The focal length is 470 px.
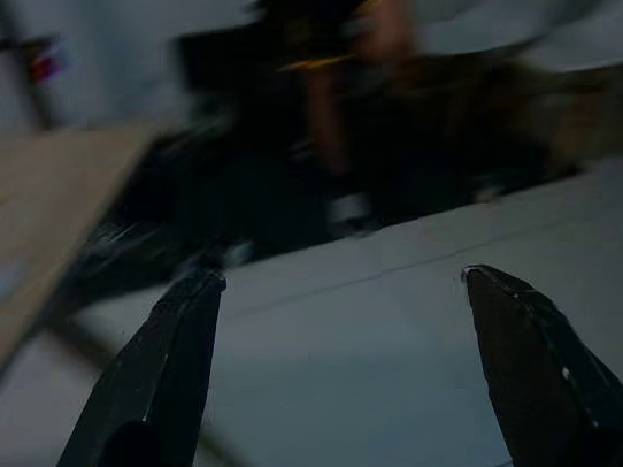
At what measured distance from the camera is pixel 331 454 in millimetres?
921

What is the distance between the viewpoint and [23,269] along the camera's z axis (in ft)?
1.123

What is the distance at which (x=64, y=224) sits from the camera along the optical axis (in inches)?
14.99

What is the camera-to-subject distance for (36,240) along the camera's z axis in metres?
0.368

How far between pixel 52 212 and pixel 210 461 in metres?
0.563

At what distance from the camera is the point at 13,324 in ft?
0.993

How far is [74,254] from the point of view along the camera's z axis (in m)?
0.351

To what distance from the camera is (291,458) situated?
925 millimetres

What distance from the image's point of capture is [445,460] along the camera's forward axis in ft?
2.956

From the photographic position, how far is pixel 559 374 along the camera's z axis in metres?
0.075

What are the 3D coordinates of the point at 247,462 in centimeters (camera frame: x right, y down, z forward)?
(-12.4, 44.4, 92.6)

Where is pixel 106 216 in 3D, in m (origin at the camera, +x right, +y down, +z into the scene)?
(-0.170, -0.014, 0.392)

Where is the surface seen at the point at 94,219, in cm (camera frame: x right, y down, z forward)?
(-17.6, -1.2, 38.3)
